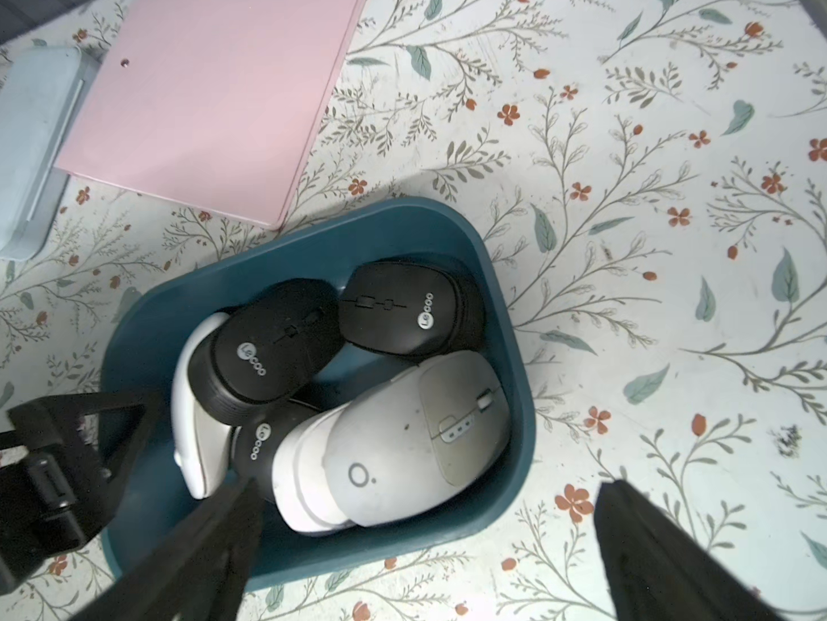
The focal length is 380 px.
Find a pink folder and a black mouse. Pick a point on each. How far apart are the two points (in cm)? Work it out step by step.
Pink folder: pixel (195, 125), depth ≈ 34.5 cm
Black mouse: pixel (411, 310), depth ≈ 22.6 cm
Offset across the image ≈ 24.8 cm
Depth offset = 34.5 - 22.6 = 11.9 cm
Distance = √(offset across the image² + depth offset²) = √(24.8² + 11.9²) = 27.5 cm
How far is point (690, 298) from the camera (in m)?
0.237
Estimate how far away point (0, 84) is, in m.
0.434
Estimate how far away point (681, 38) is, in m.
0.278
